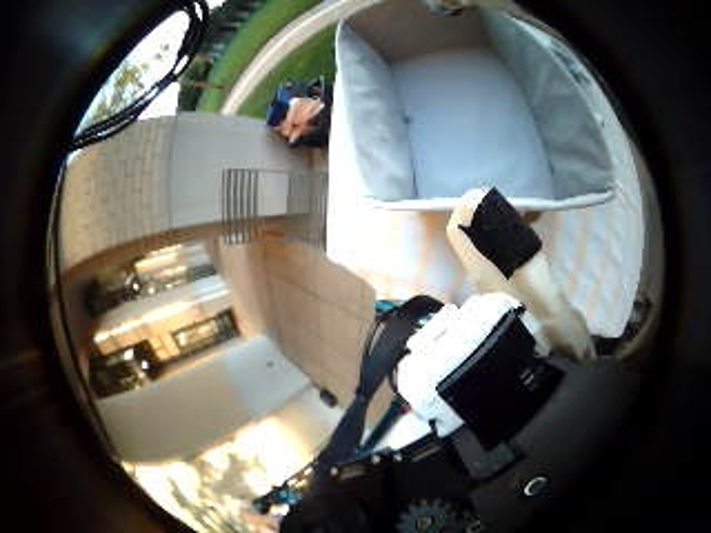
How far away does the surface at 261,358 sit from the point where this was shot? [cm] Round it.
About 299 cm.

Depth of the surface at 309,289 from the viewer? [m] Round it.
About 1.90 m.

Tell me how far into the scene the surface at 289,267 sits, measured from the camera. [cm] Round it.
About 207 cm.

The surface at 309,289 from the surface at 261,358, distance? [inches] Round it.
About 99 in.

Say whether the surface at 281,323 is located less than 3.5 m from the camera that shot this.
Yes.

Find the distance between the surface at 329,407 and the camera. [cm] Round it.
About 225 cm.

